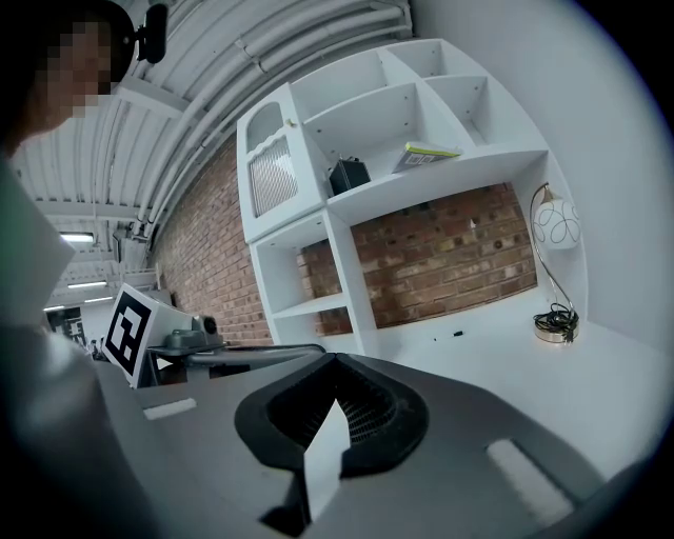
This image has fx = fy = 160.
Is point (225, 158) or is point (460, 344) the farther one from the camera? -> Point (225, 158).
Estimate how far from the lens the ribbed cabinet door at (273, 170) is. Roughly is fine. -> About 447 mm.
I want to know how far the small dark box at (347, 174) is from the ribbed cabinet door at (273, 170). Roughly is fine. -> About 247 mm.
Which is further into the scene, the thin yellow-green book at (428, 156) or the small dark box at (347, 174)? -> The small dark box.
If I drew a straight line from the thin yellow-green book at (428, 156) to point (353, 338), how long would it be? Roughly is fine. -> About 645 mm.
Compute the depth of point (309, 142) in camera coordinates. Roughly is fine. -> About 422 mm.
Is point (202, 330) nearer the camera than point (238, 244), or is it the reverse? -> Point (202, 330).
